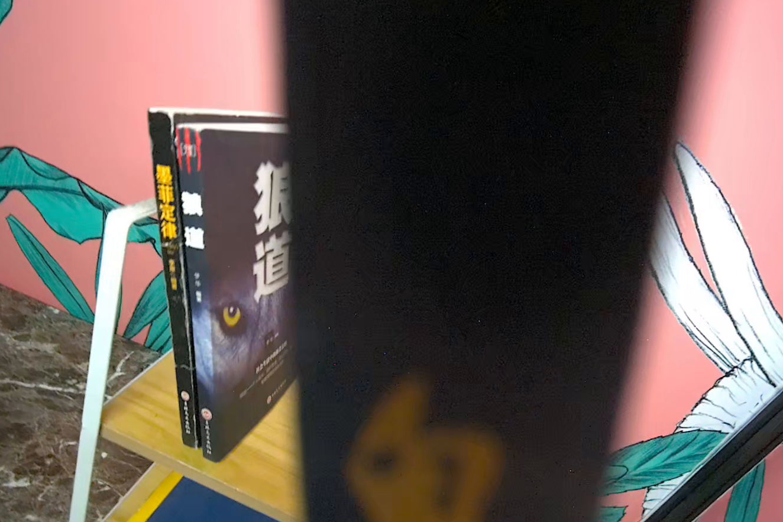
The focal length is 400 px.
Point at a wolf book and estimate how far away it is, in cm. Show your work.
Position in the image: (243, 273)
Edges: (230, 121), (247, 433)
Apparent span = sqrt((247 - 230)**2 + (433 - 121)**2) = 312 px
Real span ~ 21.1 cm
Depth = focal length * real span / apparent span = 400 * 21.1 / 312 = 27.1 cm
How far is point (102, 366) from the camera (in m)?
0.247
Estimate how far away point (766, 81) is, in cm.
44.0
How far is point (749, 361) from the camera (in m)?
0.564
